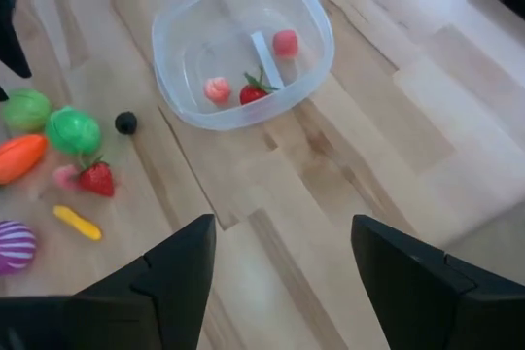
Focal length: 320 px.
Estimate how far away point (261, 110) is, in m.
0.284
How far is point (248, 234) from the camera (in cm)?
29.5
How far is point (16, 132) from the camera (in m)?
0.385
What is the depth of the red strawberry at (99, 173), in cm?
33.1
